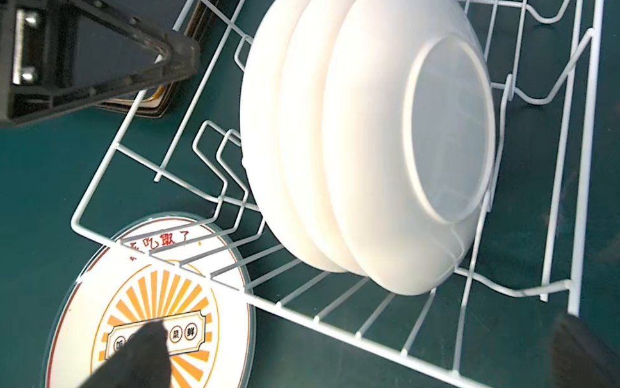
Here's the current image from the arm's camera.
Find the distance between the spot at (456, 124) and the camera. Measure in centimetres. 26.8
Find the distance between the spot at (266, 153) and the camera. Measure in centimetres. 24.2
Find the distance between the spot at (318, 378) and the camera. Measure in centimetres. 37.2
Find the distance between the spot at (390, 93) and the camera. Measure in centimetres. 22.8
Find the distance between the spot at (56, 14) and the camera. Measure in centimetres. 20.3
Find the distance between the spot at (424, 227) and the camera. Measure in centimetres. 25.7
